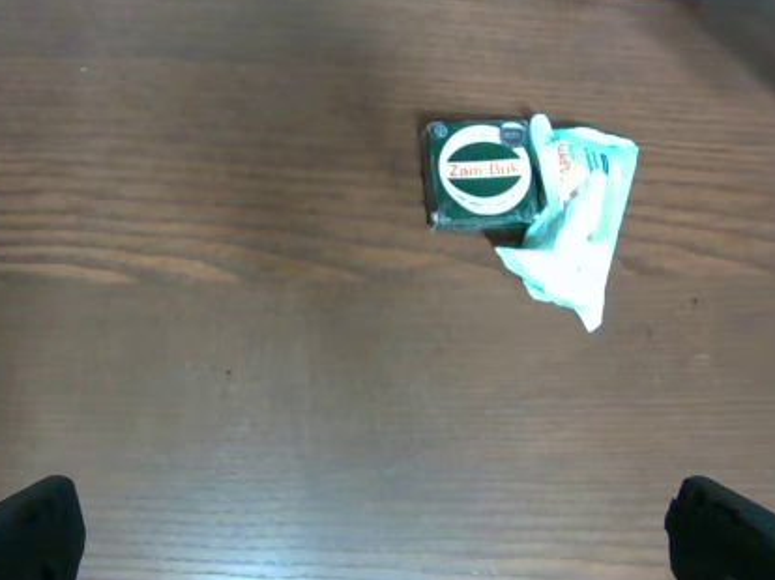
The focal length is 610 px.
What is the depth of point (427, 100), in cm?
39.3
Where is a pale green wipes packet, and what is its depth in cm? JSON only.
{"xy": [562, 261], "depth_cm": 34.6}
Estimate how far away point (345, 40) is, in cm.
39.5
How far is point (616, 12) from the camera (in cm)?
41.8
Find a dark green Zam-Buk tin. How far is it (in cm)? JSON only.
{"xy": [483, 186], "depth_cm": 36.1}
